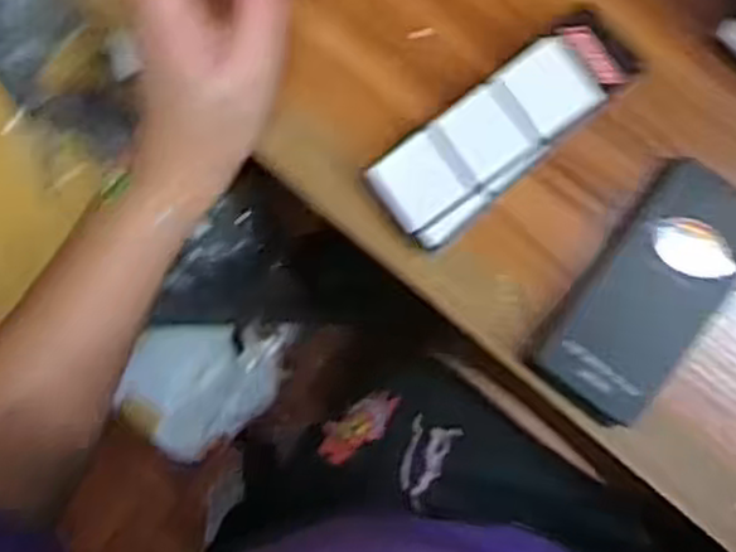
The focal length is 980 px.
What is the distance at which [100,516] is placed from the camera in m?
1.371

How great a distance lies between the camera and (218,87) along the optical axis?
0.398 meters

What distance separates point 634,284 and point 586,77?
0.295ft

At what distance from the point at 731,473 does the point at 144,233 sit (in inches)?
10.97

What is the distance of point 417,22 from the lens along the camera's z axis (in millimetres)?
467

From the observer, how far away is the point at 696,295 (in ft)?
1.326

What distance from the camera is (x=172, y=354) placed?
1.340 metres

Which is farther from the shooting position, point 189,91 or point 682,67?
point 682,67

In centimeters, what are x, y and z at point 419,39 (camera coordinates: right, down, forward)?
(2.4, -11.2, 46.6)

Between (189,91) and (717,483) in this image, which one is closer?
(189,91)

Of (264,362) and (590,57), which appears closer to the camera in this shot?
(590,57)

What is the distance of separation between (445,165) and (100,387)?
18.3 cm

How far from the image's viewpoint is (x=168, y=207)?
1.376 ft

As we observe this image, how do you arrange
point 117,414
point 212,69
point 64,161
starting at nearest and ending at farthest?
point 212,69
point 64,161
point 117,414

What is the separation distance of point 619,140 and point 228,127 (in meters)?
0.176

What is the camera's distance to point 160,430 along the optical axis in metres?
1.358

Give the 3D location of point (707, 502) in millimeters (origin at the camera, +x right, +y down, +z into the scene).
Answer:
(152, 102, 435)

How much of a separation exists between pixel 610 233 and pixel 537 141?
5.4cm

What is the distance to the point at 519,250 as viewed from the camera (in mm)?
459

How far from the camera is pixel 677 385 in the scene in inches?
17.32

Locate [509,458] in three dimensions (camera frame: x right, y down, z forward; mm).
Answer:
(76, 98, 525)

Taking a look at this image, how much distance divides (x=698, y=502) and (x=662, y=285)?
0.106 meters

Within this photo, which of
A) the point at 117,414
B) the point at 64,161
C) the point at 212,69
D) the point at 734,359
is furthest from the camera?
the point at 117,414
